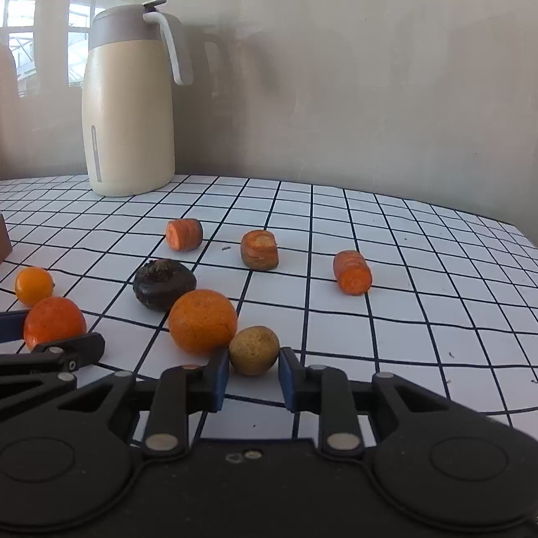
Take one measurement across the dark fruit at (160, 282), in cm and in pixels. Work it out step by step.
Physical size ≈ 3.9 cm
Edge pixels: (139, 301), (182, 265)
Apparent size = √((182 - 139)² + (301 - 265)²) = 56 px
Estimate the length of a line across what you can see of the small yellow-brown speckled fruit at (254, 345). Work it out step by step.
Physical size ≈ 2.4 cm
Edge pixels: (254, 326), (254, 375)
Apparent size = 375 - 326 = 49 px
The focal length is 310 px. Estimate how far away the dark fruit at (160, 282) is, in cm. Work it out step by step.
Distance from the camera = focal length · physical size / apparent size = 310 · 3.9 / 56 = 21.6 cm
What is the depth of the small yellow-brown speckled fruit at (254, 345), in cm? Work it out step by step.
Distance from the camera = focal length · physical size / apparent size = 310 · 2.4 / 49 = 15.2 cm
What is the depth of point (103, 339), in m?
0.17
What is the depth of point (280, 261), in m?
0.27
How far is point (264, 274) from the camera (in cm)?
25.1
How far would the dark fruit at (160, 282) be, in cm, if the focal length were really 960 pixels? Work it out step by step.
Distance from the camera = focal length · physical size / apparent size = 960 · 3.9 / 56 = 66.9 cm
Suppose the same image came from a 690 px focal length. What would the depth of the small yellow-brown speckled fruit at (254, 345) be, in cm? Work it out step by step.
Distance from the camera = focal length · physical size / apparent size = 690 · 2.4 / 49 = 33.8 cm
